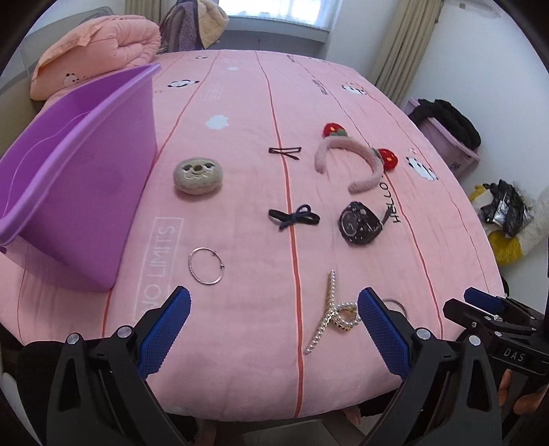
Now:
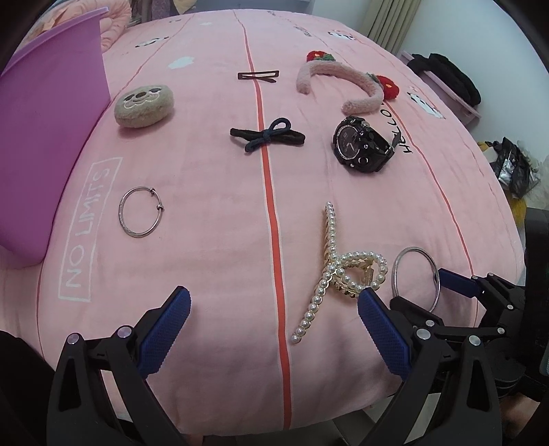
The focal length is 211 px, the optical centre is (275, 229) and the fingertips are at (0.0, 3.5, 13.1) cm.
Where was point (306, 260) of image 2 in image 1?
[315, 305]
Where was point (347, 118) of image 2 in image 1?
[350, 205]
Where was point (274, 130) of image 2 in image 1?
[299, 213]
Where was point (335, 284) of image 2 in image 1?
[332, 321]
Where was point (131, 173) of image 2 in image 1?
[194, 234]
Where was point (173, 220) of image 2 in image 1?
[231, 275]
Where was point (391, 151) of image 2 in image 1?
[380, 228]
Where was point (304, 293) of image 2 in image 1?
[313, 325]
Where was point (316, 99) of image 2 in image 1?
[329, 178]
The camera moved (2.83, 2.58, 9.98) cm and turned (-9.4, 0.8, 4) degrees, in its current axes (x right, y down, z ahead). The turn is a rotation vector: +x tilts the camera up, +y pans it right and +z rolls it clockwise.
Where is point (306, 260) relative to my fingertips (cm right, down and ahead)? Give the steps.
Same point in image 1: (315, 305)
Lens distortion: small
Without the rotation = (315, 305) rotated by (9.4, -0.8, -4) degrees = (314, 265)
Shift in x = 314 − 306 = 8 px, too small to triangulate
Depth ≈ 15.9 cm
Right of the camera = (x − centre x) × depth / focal length = (306 − 275) × 15.9 / 211 = 2.3 cm
Down from the camera = (y − centre y) × depth / focal length = (260 − 229) × 15.9 / 211 = 2.3 cm
From the fingertips = (right, down, depth) − fingertips = (2.3, 2.3, 15.9) − (0.0, 3.5, 13.1) = (2.3, -1.2, 2.8) cm
Would the fingertips close on that exact spot? no
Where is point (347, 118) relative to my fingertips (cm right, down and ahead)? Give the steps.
Same point in image 1: (350, 205)
Lens distortion: too large to triangulate
Depth ≈ 19.6 cm
Right of the camera ≈ 7.8 cm
Down from the camera ≈ -12.0 cm
From the fingertips = (right, down, depth) − fingertips = (7.8, -12.0, 19.6) − (0.0, 3.5, 13.1) = (7.8, -15.5, 6.5) cm
Would the fingertips close on that exact spot? no
